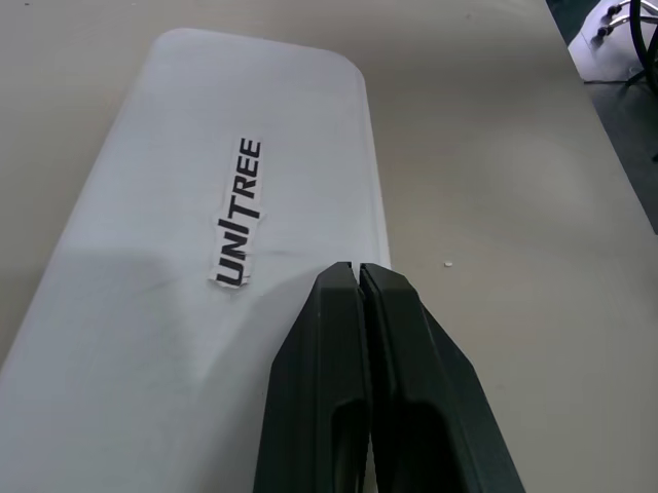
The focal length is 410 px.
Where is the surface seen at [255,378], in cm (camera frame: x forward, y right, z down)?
(8.7, -1.5, 2.8)

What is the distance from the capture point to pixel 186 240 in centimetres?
10.2

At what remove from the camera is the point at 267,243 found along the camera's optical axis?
10.5cm

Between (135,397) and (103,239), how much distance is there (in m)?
0.041

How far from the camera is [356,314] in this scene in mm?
73

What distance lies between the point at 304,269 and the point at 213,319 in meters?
0.025

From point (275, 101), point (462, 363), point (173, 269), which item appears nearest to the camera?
point (462, 363)

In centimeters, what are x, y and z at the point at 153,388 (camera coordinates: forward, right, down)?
(8.3, -3.6, 2.9)

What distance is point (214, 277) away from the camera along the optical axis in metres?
0.098

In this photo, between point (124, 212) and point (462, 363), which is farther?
point (124, 212)

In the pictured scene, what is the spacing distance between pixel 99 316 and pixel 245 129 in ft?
0.222

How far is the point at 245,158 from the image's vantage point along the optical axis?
0.119 metres

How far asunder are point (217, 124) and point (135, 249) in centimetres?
4.8

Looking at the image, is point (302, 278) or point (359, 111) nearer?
point (302, 278)

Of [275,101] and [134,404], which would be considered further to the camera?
[275,101]

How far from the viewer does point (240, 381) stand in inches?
3.39

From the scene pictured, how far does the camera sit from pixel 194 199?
10.9cm

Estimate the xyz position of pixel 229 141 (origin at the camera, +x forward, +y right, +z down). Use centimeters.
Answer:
(12.2, -2.9, -3.2)

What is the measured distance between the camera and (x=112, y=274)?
3.76 inches

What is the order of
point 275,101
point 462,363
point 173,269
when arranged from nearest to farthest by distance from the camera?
point 462,363
point 173,269
point 275,101

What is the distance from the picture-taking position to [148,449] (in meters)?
0.078

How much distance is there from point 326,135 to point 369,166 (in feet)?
0.057

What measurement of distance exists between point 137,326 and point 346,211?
2.42 inches
